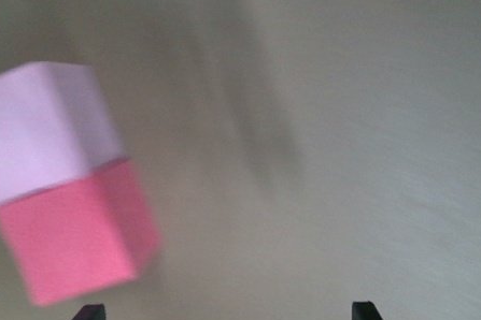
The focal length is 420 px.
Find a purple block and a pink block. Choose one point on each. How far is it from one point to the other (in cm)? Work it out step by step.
Purple block: at (29, 130), depth ≈ 21.1 cm
Pink block: at (81, 235), depth ≈ 21.9 cm
Offset in the image plane ≈ 6.0 cm
Depth offset = 21.9 - 21.1 = 0.8 cm
Total distance = sqrt(offset in the image plane^2 + depth offset^2) = sqrt(6.0^2 + 0.8^2) = 6.1 cm
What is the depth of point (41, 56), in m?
0.266
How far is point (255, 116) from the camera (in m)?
0.260
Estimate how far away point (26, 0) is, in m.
0.261
